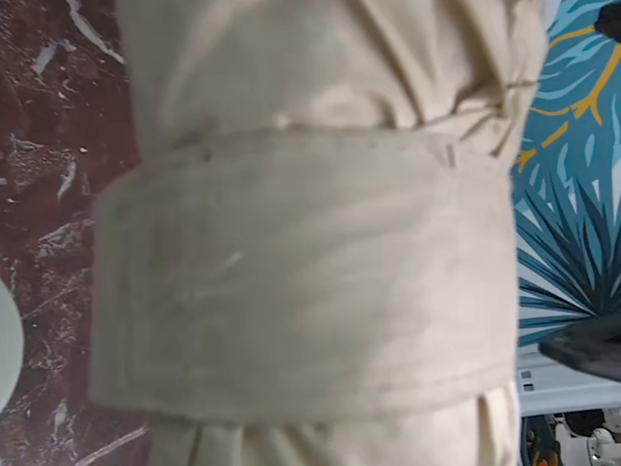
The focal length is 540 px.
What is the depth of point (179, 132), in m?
0.06
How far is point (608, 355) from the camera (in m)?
0.15
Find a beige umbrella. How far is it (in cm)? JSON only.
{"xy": [306, 306], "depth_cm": 5.9}
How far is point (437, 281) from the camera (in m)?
0.06
